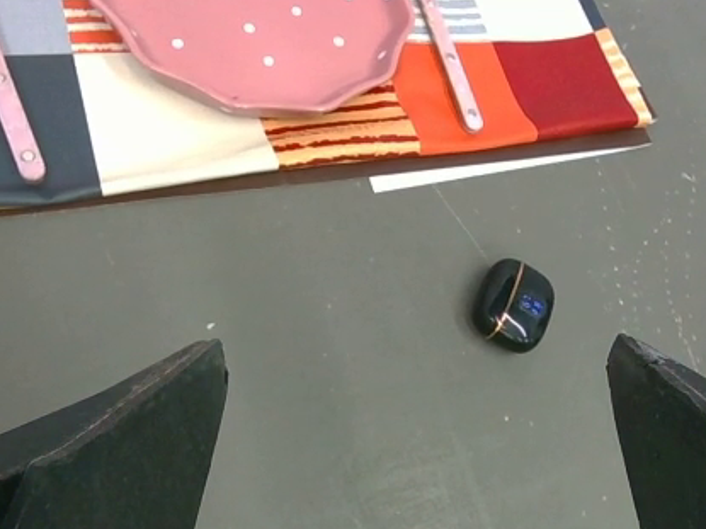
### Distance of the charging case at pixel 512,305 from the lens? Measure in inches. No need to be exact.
Approximately 15 in

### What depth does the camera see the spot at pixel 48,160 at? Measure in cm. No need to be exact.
Approximately 35 cm

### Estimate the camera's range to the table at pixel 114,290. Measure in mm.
Approximately 336 mm

